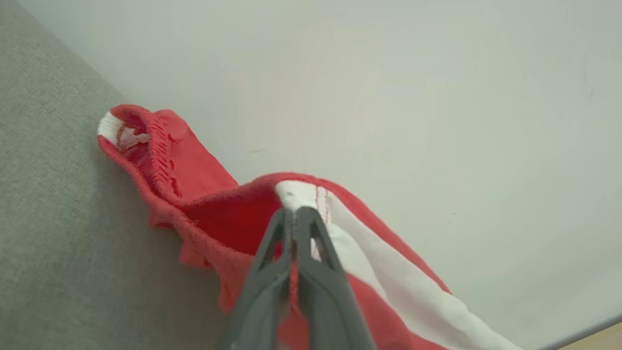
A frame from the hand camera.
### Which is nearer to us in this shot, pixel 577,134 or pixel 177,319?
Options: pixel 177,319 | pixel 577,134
pixel 177,319

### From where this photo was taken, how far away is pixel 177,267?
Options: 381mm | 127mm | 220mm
220mm

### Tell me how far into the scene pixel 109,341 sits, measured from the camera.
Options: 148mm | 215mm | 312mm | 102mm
148mm

